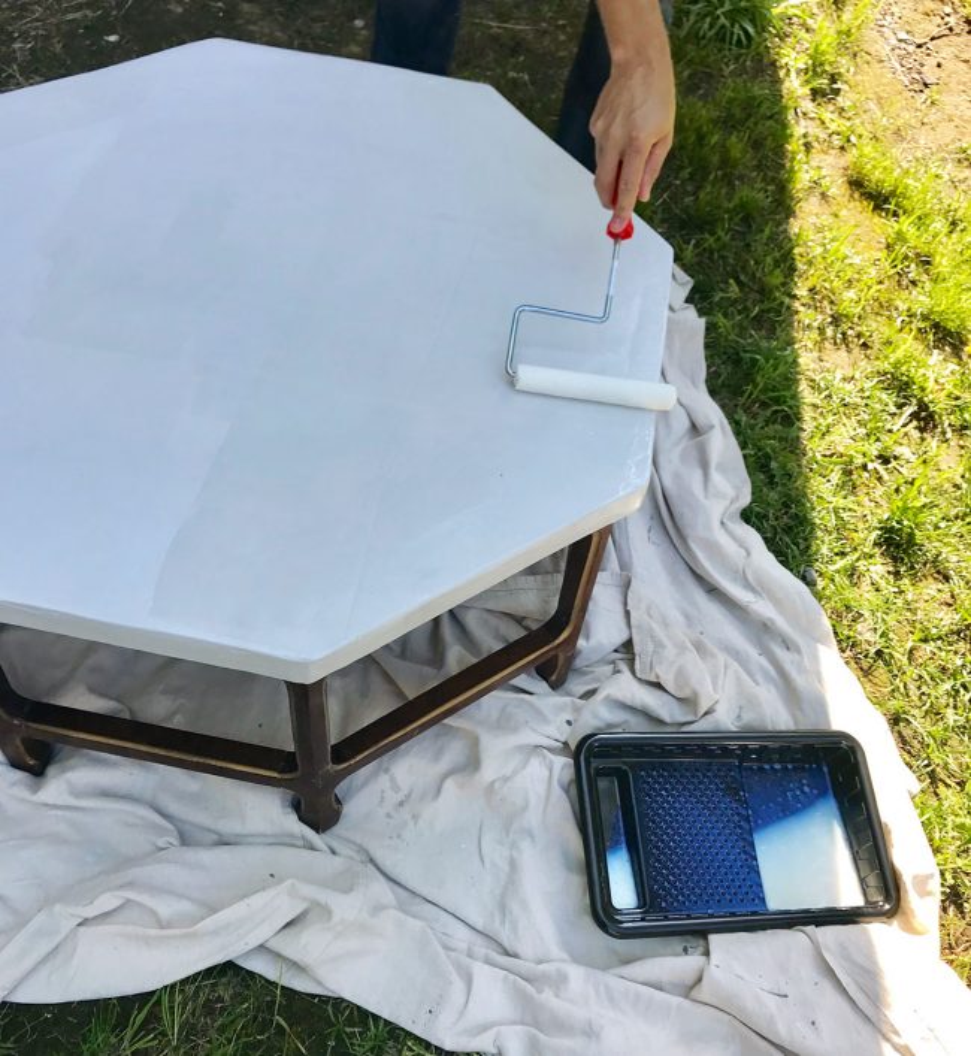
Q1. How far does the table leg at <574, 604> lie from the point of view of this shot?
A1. ~144 cm

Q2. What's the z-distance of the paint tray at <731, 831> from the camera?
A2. ~150 cm

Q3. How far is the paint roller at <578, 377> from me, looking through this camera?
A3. ~126 cm

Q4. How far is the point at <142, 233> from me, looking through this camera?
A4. ~133 cm

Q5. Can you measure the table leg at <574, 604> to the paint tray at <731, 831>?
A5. ~29 cm

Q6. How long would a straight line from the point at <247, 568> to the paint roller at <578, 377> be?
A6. ~33 cm

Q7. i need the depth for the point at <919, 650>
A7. ~169 cm

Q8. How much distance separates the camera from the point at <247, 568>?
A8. ~117 cm

